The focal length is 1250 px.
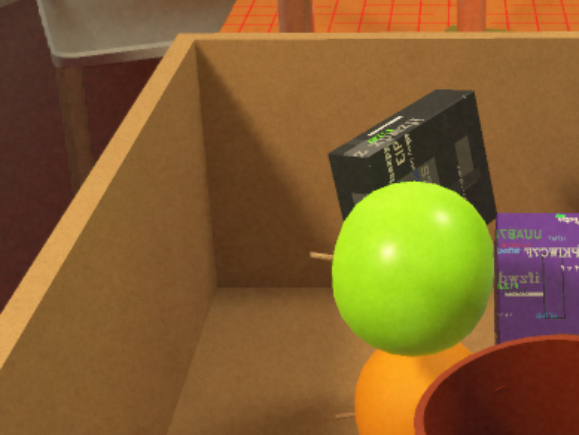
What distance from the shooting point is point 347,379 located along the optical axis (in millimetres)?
711

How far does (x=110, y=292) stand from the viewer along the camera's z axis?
570 mm

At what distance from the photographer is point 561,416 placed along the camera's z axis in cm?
41.5

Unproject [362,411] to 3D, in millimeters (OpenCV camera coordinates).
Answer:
(35, 93, 603)

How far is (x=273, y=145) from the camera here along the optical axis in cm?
76.3

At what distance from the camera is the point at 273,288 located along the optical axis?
80.8 cm

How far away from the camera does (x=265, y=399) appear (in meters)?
0.699

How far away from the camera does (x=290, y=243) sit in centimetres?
79.3

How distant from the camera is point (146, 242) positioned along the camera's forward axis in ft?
2.073

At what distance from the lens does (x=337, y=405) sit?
68.9 centimetres
